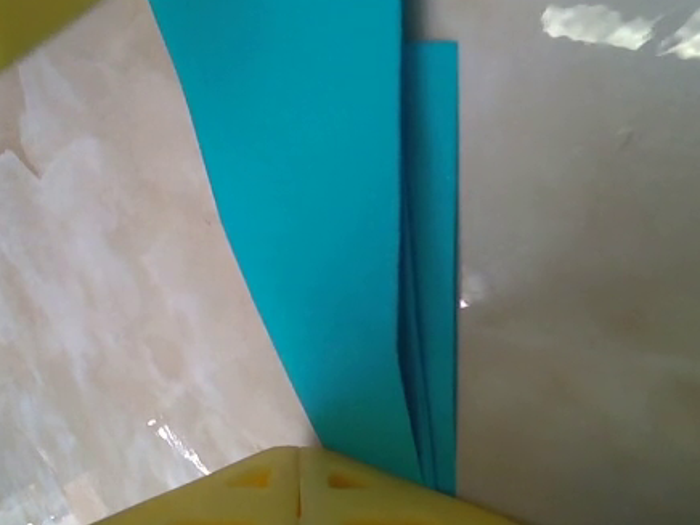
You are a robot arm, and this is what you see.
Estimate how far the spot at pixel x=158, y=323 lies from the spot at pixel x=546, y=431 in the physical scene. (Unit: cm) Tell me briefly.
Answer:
7.3 centimetres or so.
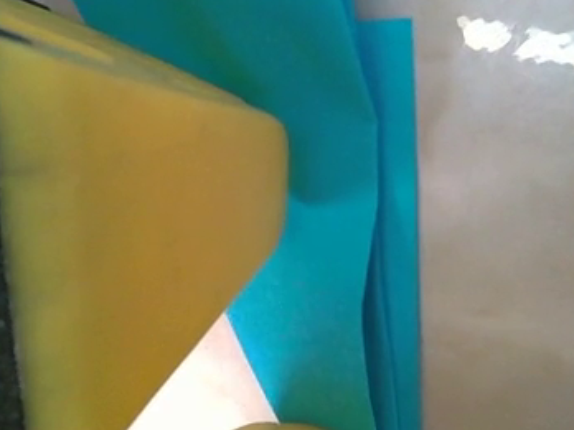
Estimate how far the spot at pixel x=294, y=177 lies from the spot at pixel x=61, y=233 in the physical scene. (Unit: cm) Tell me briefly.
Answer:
4.3 centimetres or so.
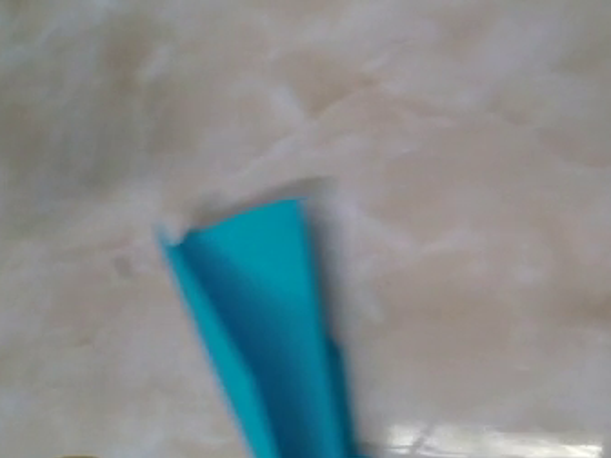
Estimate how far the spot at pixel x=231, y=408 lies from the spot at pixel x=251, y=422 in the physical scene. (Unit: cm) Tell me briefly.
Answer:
1.5 centimetres or so.
